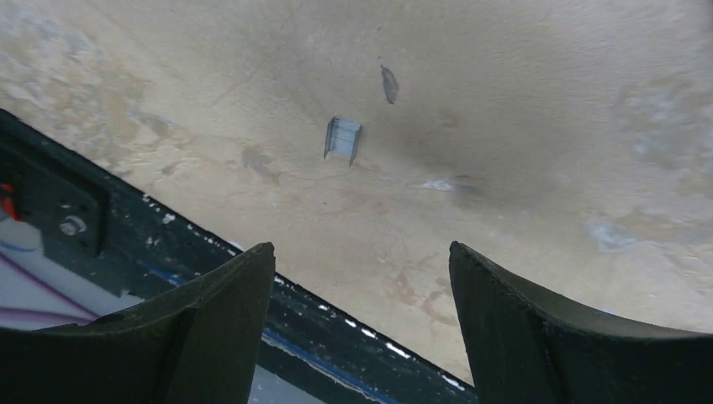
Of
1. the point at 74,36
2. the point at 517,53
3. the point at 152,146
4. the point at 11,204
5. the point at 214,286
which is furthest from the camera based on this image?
the point at 11,204

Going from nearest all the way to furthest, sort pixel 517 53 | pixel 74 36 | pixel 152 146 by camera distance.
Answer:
pixel 517 53
pixel 74 36
pixel 152 146

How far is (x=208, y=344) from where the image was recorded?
0.086m

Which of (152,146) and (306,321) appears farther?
(306,321)

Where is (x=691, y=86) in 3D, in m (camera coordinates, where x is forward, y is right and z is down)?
(0.114, 0.104, -0.038)

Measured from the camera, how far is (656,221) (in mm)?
143

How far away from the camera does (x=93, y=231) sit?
0.239 meters

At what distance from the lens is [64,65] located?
0.177 m

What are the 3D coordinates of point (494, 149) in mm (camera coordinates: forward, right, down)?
(144, 52, -23)

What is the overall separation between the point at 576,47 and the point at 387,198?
0.305 feet

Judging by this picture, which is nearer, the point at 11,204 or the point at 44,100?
the point at 44,100

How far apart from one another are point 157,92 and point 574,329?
189mm

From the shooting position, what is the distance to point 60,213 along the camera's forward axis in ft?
0.775

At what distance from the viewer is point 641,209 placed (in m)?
0.142

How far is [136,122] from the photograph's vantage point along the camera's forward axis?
0.186 m

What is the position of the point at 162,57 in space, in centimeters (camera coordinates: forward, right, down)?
(16.0, -8.9, -6.6)

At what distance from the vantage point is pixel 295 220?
198 mm

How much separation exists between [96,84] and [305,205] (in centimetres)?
11.9

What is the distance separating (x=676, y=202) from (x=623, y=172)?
0.024 meters

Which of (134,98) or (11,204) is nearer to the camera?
(134,98)

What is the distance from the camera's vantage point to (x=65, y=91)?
187 millimetres

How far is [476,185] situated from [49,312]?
0.414 metres

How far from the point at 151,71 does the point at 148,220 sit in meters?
0.101
